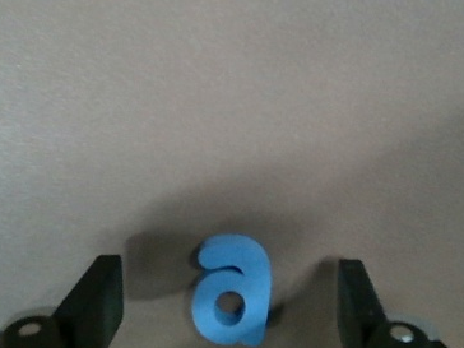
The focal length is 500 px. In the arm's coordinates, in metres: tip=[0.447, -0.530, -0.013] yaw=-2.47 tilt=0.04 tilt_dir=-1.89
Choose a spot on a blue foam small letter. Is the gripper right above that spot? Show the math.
Blue foam small letter: at (235, 260)
Where the gripper would land: (229, 293)
Gap right in the picture ≈ 0.002 m
Gap up in the picture ≈ 0.016 m
Picture right, in the arm's axes = (cos(yaw), sin(yaw)) = (cos(-2.47), sin(-2.47)) = (-0.783, -0.622)
Picture up, in the arm's axes = (-sin(yaw), cos(yaw)) = (0.622, -0.783)
Move = gap right × picture right + gap up × picture up = 0.002 × (-0.783, -0.622) + 0.016 × (0.622, -0.783) = (0.008, -0.014) m
New position = tip + move = (0.447, -0.530) + (0.008, -0.014) = (0.455, -0.544) m
Length of the move = √(0.008² + (-0.014)²) = 0.016 m
Lined up (within 0.02 m)? 0.016 < 0.02, so yes
